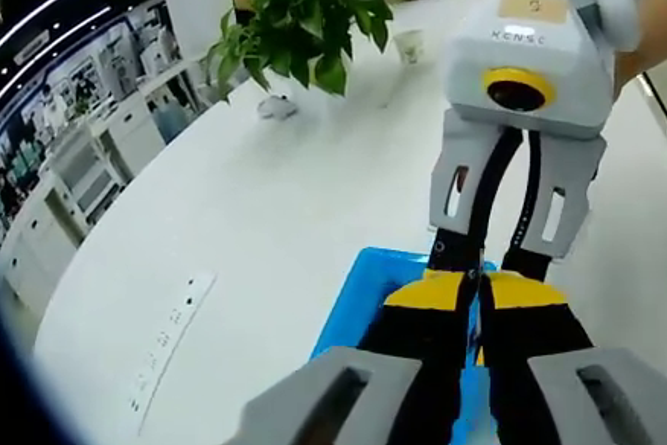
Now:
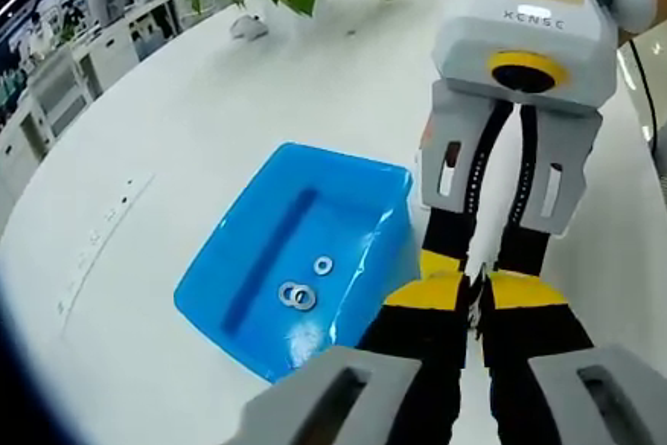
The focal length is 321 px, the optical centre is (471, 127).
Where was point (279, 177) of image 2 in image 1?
[363, 276]
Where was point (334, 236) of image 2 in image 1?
hidden
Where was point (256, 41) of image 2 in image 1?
[287, 121]
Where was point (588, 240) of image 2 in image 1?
[647, 284]
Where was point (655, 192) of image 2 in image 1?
out of view
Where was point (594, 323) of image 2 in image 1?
[661, 354]
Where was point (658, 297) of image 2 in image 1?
out of view
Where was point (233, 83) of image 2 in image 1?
[277, 169]
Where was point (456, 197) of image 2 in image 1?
moved
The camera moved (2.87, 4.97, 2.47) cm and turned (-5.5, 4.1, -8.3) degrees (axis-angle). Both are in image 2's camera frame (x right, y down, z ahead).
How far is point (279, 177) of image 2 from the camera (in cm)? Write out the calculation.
Same point in image 1: (363, 276)
Lens distortion: too large to triangulate
Depth: about 23.0 cm
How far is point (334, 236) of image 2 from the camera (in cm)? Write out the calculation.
Same point in image 1: hidden, so can't triangulate
Depth: about 22.9 cm
